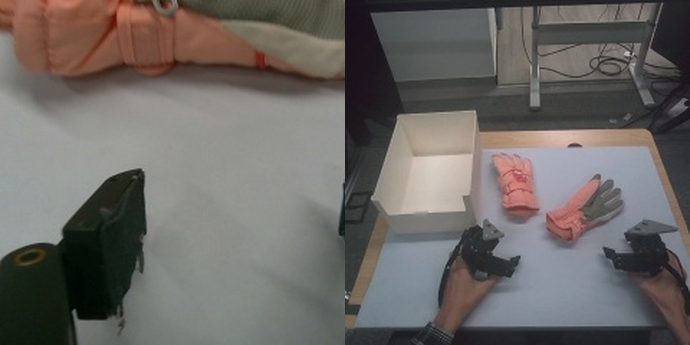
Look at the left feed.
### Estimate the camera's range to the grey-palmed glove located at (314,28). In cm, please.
12.1 centimeters

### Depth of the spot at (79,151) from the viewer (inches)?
5.4 inches

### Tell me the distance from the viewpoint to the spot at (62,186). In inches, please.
5.1 inches

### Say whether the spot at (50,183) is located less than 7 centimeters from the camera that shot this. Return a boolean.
false

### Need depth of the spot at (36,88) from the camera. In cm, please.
16.1 centimeters

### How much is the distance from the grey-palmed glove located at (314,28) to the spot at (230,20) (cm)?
3.4 centimeters

